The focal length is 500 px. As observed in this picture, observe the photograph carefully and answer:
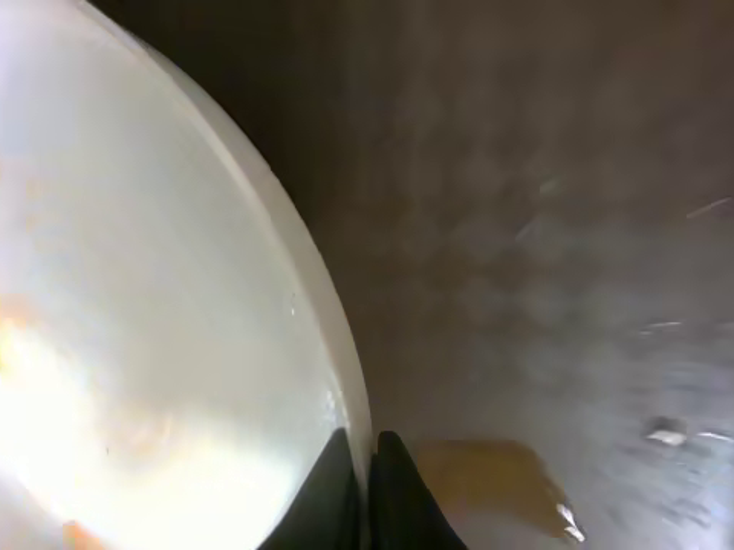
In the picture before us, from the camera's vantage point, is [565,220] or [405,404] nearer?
[565,220]

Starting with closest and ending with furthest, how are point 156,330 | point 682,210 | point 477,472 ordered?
point 156,330 < point 682,210 < point 477,472

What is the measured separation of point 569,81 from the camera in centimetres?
13.5

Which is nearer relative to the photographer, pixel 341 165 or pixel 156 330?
pixel 156 330

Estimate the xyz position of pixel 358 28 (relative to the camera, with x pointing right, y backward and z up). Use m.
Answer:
(-0.002, -0.145, 0.073)

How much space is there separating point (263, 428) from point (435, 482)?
80mm

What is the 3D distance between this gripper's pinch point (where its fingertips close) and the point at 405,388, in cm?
6.7

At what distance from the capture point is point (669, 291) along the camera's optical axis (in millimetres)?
138

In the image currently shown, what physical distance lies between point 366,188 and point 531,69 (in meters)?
0.057

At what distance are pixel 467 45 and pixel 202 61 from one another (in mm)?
83

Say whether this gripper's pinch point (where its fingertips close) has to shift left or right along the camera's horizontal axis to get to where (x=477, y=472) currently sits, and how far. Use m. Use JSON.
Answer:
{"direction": "right", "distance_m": 0.036}

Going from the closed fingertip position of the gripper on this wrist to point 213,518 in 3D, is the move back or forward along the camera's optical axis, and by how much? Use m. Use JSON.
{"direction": "forward", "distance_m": 0.024}

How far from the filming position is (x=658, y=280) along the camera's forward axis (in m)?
0.138

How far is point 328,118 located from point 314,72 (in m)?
0.014

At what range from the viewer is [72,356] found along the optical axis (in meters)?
0.122

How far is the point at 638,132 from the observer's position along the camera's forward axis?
13.3 centimetres

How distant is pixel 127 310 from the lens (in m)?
0.113

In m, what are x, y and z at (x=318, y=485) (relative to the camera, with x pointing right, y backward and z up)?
(-0.007, -0.071, -0.030)

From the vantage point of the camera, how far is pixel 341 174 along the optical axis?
0.154 m

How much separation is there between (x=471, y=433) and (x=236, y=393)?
0.083m

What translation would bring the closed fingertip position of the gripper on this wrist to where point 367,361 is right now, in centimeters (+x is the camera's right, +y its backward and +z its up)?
(0.1, -6.7, 0.6)

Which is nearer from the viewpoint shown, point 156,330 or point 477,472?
point 156,330

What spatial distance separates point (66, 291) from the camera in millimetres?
118

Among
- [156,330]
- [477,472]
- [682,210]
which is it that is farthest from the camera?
[477,472]

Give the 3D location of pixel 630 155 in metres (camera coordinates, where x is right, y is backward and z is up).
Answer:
(0.072, -0.135, 0.033)

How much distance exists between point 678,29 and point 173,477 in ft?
0.559

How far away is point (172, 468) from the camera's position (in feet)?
0.392
